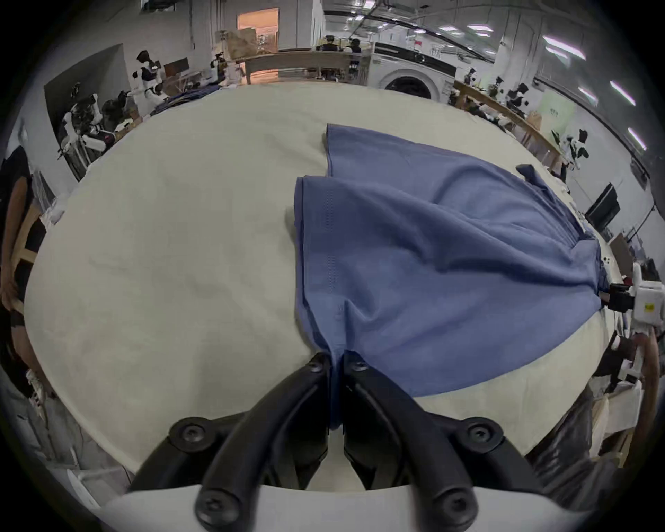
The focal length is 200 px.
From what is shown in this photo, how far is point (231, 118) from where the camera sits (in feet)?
0.852

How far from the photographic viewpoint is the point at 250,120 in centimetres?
25.2

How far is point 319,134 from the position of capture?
0.228m
